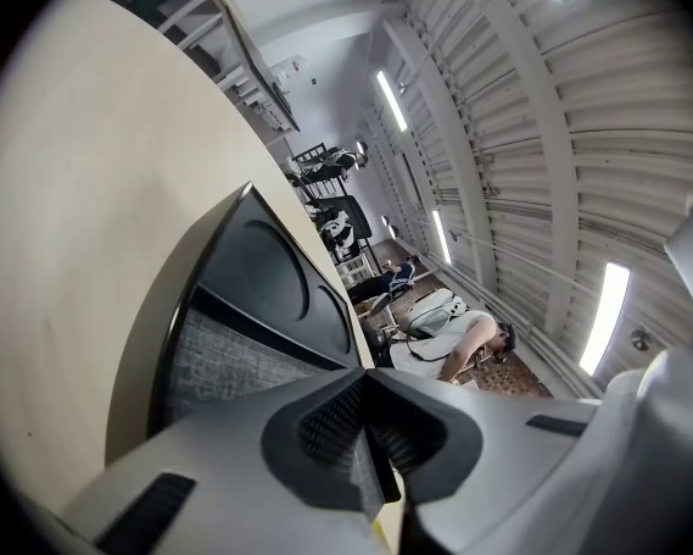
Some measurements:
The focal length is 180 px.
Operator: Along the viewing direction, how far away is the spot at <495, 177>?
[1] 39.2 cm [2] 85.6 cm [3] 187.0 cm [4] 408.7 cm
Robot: 3
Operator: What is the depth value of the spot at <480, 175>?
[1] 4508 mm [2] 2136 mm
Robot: 2
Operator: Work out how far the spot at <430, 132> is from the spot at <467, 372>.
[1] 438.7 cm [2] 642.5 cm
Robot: 1
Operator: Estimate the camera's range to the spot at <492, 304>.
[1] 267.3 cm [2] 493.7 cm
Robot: 1
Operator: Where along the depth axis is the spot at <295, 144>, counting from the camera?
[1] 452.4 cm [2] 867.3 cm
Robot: 1
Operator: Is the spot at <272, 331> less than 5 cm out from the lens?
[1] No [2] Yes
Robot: 1
